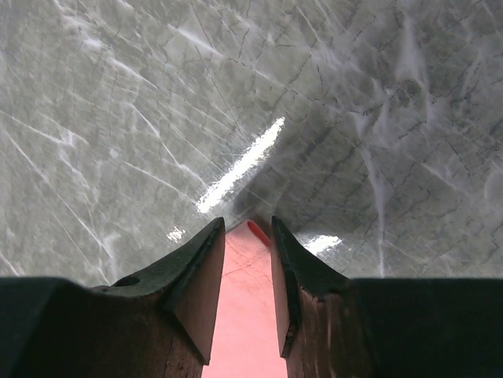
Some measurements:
* **gap fingertips the pink cloth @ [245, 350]:** 10.1 cm.
